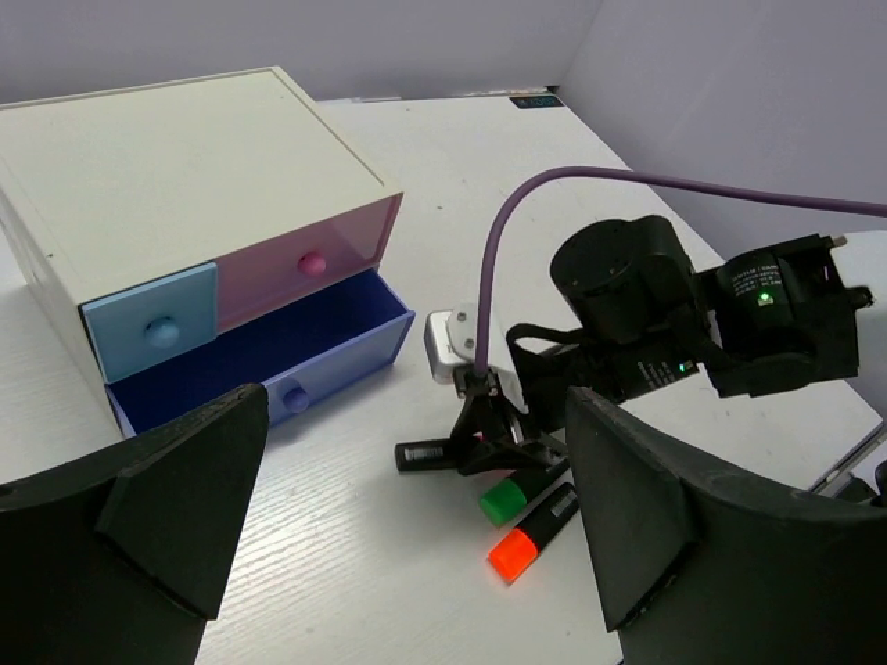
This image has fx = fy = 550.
Does the pink drawer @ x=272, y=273 lie on the left-hand or right-hand side of the gripper? Reply in plain English.
Relative to the end effector, the pink drawer falls on the left.

Does the orange marker sit on the left-hand side of the gripper in this picture? Write 1 for yes and 0 for no.
0

Is the pink drawer still farther away than 50 cm along the line the tool tip is pointing? Write 1 for yes and 0 for no.
0

Could you estimate how far the orange marker is from the camera, in centimetres? Reply in plain English.
From the lens, the orange marker is about 43.8 cm away.

